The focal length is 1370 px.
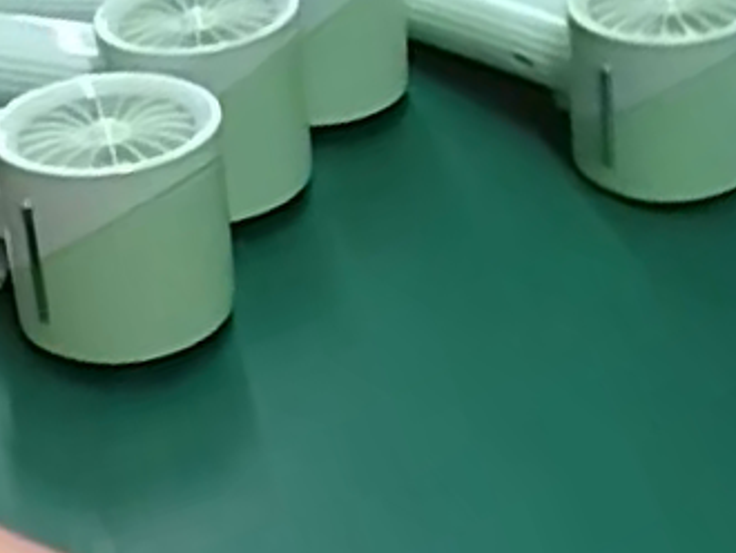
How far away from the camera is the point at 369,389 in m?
0.414

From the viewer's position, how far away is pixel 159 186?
0.348 meters

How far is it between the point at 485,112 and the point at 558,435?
0.128 m

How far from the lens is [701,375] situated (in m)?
0.439

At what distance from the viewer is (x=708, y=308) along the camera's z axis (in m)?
0.452

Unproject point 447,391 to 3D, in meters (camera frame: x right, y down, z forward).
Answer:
(0.024, 0.035, 0.426)

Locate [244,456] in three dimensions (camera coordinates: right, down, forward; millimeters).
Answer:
(-34, 50, 380)

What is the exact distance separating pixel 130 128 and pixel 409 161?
0.440ft

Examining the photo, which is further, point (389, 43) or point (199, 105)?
point (389, 43)

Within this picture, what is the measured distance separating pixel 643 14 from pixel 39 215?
203 mm

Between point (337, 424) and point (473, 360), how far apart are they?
2.20 inches

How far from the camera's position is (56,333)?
0.373 meters

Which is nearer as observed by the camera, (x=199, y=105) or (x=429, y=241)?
(x=199, y=105)

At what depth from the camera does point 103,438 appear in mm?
371

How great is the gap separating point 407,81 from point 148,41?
0.374 feet

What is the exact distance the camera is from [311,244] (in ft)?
1.435

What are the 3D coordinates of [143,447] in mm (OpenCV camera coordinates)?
(-60, 46, 365)

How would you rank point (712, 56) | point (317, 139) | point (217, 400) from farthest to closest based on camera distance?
point (317, 139) → point (712, 56) → point (217, 400)

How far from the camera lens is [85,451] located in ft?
1.223

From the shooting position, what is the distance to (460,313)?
444 millimetres

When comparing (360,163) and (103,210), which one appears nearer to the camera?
(103,210)

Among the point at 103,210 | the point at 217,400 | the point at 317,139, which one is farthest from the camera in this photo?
the point at 317,139

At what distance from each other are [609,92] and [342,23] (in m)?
0.087
